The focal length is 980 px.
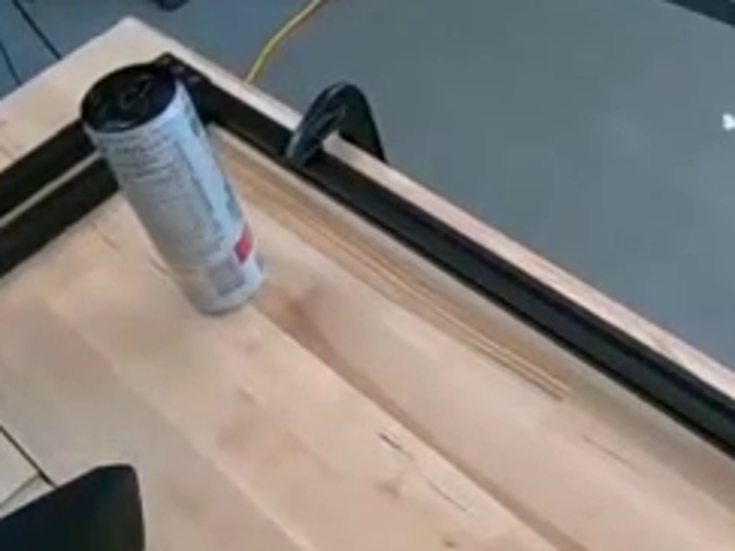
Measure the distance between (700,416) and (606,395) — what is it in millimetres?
54

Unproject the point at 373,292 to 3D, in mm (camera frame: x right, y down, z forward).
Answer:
(5, 11, 623)

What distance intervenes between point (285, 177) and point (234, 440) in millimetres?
220

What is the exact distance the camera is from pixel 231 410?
1.921 ft

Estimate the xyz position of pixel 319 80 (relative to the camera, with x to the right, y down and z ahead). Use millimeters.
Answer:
(-105, -438, 2260)

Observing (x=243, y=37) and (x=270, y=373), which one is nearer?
(x=270, y=373)

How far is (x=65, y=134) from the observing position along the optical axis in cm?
78.5

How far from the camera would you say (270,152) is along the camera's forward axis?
2.386ft

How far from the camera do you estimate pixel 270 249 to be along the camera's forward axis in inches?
26.29

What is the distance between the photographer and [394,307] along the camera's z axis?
0.611 metres

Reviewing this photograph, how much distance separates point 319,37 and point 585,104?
694 millimetres

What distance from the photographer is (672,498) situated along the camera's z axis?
0.485 meters

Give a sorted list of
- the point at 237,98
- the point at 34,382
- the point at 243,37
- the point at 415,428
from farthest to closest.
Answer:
the point at 243,37
the point at 237,98
the point at 34,382
the point at 415,428

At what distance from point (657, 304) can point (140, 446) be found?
122.9cm

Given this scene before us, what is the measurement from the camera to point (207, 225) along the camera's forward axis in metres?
0.588

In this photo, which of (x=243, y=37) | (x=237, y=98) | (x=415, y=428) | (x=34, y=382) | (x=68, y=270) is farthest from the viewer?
(x=243, y=37)

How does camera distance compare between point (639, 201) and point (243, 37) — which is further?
point (243, 37)

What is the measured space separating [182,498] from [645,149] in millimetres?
1531

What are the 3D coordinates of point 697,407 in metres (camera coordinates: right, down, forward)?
(0.174, 0.069, 0.503)

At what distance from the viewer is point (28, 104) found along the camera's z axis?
0.840 m

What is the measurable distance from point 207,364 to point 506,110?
154.4cm

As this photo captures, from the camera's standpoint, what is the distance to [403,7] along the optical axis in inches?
93.71
